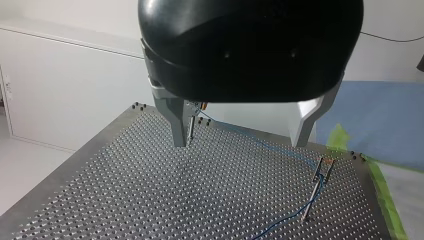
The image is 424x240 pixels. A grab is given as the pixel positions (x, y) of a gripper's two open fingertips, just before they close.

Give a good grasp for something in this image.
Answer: [[315, 162], [335, 177]]

